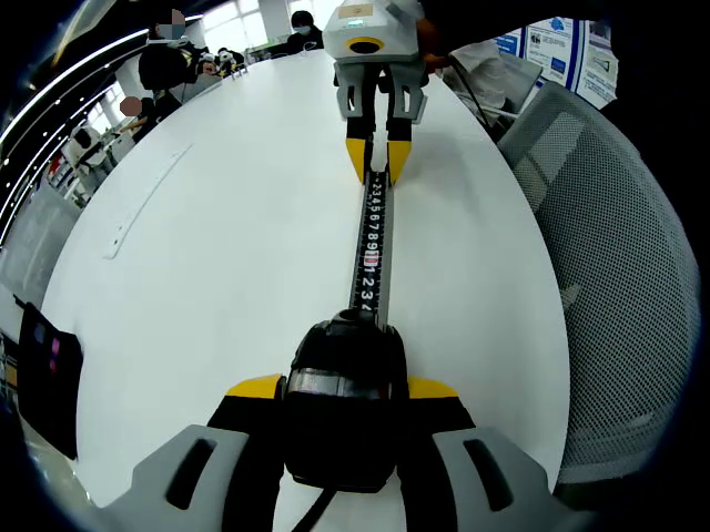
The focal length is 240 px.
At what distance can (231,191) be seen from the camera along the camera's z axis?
0.867 feet

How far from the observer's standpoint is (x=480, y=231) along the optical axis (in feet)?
0.651

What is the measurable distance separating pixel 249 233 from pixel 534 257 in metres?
0.289

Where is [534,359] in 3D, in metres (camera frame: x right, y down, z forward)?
(0.151, 0.073, 0.136)

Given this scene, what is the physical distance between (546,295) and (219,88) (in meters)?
1.382

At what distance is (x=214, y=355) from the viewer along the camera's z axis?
0.533ft

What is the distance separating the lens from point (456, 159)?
10.11 inches

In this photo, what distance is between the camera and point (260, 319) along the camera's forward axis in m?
0.176

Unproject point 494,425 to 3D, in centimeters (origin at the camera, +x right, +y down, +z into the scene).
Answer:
(10.7, 11.4, 11.9)

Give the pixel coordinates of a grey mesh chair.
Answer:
[621,255]

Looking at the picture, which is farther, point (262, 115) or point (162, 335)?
point (262, 115)

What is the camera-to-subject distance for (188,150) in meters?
0.376

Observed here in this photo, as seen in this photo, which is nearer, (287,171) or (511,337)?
(511,337)

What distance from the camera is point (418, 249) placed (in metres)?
0.195

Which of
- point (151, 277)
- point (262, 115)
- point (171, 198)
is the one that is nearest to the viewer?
point (151, 277)

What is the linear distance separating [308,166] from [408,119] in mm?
138

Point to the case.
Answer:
(346, 388)

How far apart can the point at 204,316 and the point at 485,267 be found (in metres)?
0.253

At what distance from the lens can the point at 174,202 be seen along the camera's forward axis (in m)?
0.277
